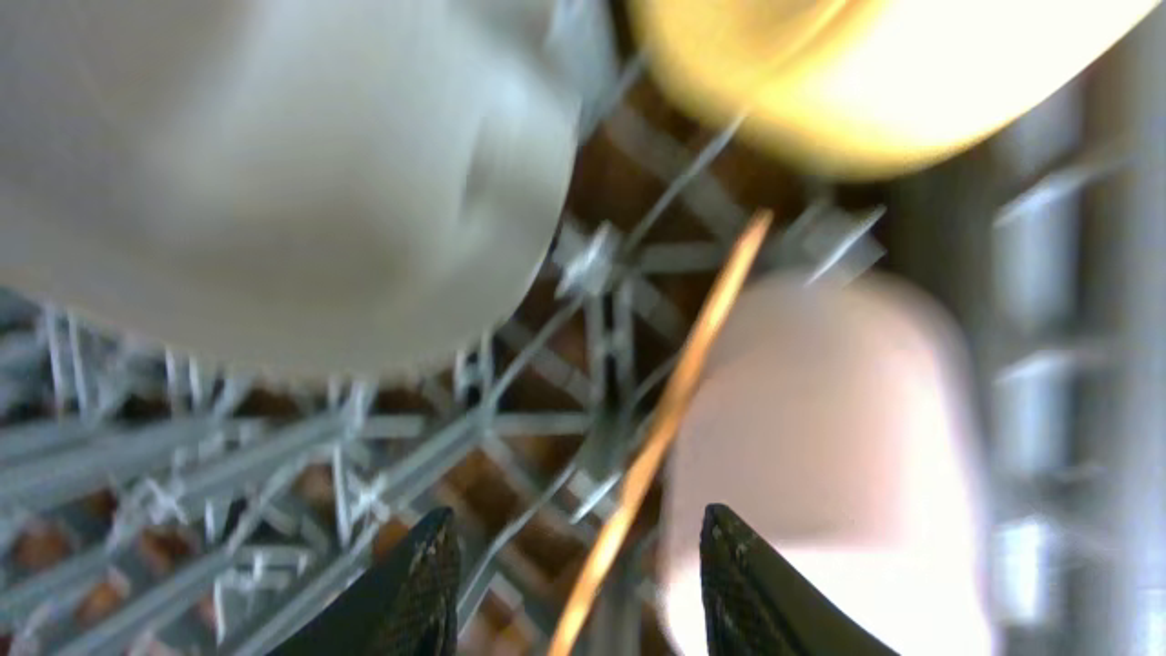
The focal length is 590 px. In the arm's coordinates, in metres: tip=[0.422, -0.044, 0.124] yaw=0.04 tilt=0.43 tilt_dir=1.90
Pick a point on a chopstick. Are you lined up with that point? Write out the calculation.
Chopstick: pixel (667, 429)
Spot straight below the gripper: (605, 463)
Gap right in the image ~ 0.015 m
Gap up in the image ~ 0.004 m
Image right, in the arm's axes = (cos(yaw), sin(yaw)) = (cos(0.04), sin(0.04)) = (0.999, 0.040)
Image up, in the arm's axes = (-sin(yaw), cos(yaw)) = (-0.040, 0.999)
Move = gap right * image right + gap up * image up = 0.015 * (0.999, 0.040) + 0.004 * (-0.040, 0.999) = (0.015, 0.005) m
New position = tip + move = (0.422, -0.044) + (0.015, 0.005) = (0.437, -0.039) m
Length of the move = sqrt(0.015**2 + 0.005**2) = 0.016 m
Lined up (within 0.02 m)? 0.016 < 0.02, so yes
